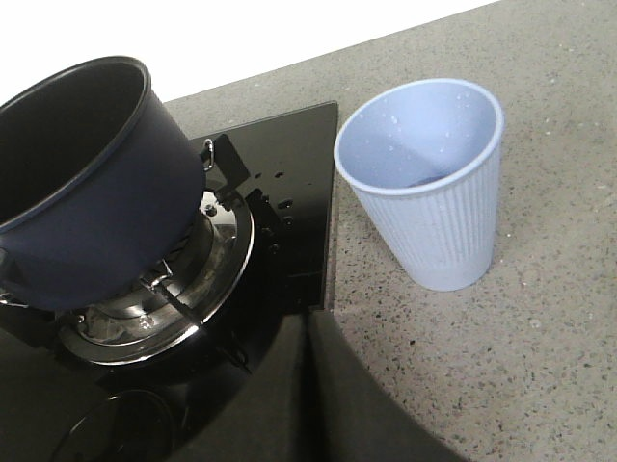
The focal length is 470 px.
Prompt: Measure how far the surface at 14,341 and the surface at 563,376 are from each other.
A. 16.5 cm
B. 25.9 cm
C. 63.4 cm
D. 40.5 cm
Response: D.

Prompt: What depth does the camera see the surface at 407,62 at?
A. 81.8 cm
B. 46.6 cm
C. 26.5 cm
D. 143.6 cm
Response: B.

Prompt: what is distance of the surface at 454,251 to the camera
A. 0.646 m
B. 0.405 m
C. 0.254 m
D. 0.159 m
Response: C.

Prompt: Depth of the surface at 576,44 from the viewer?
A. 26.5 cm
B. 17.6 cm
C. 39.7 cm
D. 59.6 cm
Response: C.

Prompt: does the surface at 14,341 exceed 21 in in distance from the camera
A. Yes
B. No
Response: B.

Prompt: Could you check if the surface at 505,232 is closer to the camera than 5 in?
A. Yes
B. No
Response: B.

